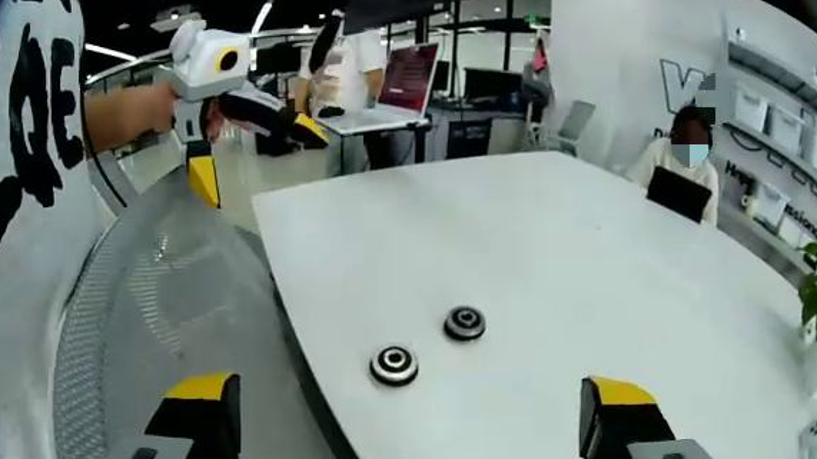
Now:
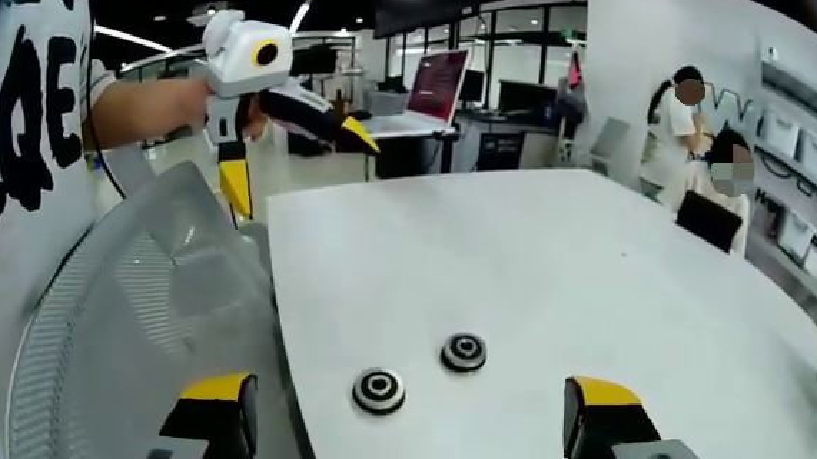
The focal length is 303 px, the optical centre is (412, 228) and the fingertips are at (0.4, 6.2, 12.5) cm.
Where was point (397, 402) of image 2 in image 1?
[412, 374]
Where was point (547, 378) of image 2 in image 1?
[546, 344]
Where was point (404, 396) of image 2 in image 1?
[417, 368]
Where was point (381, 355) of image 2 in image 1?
[388, 331]
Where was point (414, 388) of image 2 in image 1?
[424, 359]
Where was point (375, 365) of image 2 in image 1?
[388, 341]
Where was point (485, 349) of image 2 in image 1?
[484, 319]
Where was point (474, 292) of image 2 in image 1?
[465, 270]
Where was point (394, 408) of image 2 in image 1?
[409, 379]
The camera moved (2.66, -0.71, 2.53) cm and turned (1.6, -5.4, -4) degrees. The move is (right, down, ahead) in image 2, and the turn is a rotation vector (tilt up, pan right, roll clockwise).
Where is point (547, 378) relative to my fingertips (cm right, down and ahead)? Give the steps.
In image 1: (546, 344)
Lens distortion: too large to triangulate
Estimated depth ≈ 25.7 cm
Right of the camera ≈ 13.6 cm
Down from the camera ≈ 15.1 cm
From the fingertips = (right, down, depth) − fingertips = (13.6, 15.1, 25.7) − (0.4, 6.2, 12.5) = (13.2, 8.9, 13.2) cm
Between the fingers? no
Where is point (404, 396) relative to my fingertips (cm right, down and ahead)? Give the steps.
In image 1: (417, 368)
Lens distortion: large, but it has little effect on this depth
With the camera's turn undone = (417, 368) rotated by (-1.6, 5.4, 4) degrees = (436, 380)
Disparity in x = 436 − 404 = 32 px
Pixels from centre = 436 − 412 = 24 px
Depth = (focal length × move right − pixels from centre × move ahead) / disparity = (303 × 2.66 − 24 × 2.53) / 32 = (805.98 − 60.72) / 32 = 745.26 / 32 = 23.3 cm
Right of the camera ≈ -0.7 cm
Down from the camera ≈ 14.5 cm
From the fingertips = (right, down, depth) − fingertips = (-0.7, 14.5, 23.3) − (0.4, 6.2, 12.5) = (-1.1, 8.3, 10.8) cm
Between the fingers? no
